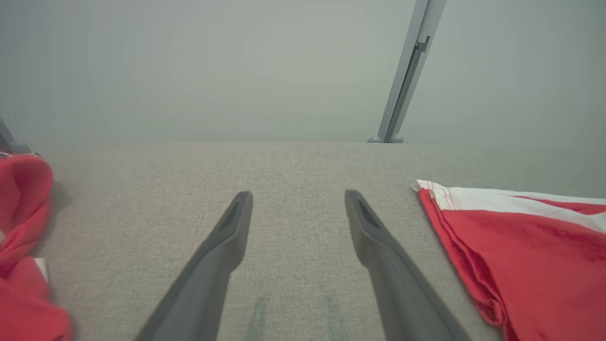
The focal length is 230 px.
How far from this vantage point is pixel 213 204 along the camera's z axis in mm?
231

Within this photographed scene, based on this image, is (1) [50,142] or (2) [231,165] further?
(1) [50,142]

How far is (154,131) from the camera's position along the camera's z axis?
1.935ft

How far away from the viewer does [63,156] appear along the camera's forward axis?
0.301 m

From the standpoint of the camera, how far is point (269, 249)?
0.631ft

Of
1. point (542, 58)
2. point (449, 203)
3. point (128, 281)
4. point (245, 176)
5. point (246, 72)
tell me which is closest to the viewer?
point (128, 281)

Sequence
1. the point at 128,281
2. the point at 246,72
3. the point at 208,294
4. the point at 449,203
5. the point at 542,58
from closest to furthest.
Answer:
the point at 208,294, the point at 128,281, the point at 449,203, the point at 246,72, the point at 542,58

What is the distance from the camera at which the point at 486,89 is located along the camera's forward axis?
0.636 m

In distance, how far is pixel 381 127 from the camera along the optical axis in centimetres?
67.7

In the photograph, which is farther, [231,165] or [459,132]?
[459,132]

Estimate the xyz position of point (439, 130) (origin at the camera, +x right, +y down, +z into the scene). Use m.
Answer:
(0.417, -0.155, 0.708)

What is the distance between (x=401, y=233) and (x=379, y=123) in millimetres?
519

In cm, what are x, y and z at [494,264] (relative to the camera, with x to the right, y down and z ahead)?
(15.2, 6.6, 17.9)

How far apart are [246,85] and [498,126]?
769 mm

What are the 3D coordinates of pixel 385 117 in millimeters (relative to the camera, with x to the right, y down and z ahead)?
(232, -181, 659)

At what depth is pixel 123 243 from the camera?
190mm

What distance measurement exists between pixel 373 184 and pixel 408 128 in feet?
1.670

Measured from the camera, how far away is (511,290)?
16.1cm

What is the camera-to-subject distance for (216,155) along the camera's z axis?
32.0 cm

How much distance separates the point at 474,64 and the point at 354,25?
1.142 feet

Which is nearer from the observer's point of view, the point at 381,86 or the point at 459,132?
the point at 381,86

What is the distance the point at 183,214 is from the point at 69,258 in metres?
0.089

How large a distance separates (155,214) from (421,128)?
718mm
